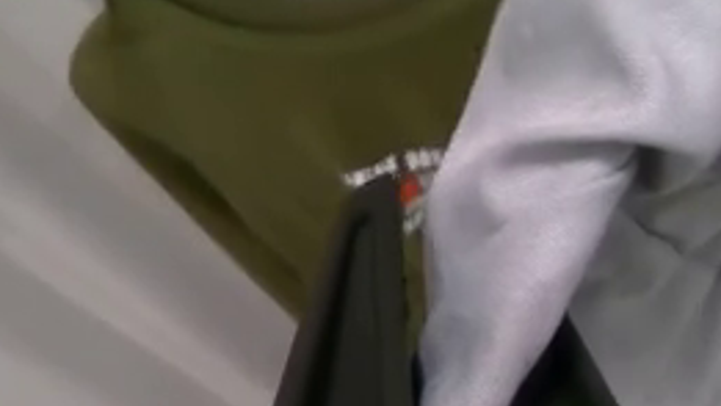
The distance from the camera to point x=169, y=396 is 126.6 cm.
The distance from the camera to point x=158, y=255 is 116.9 cm.
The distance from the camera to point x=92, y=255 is 112.6 cm.
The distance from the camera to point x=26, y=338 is 112.2 cm.
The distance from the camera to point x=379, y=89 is 54.9 cm.
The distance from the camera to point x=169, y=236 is 117.0 cm.
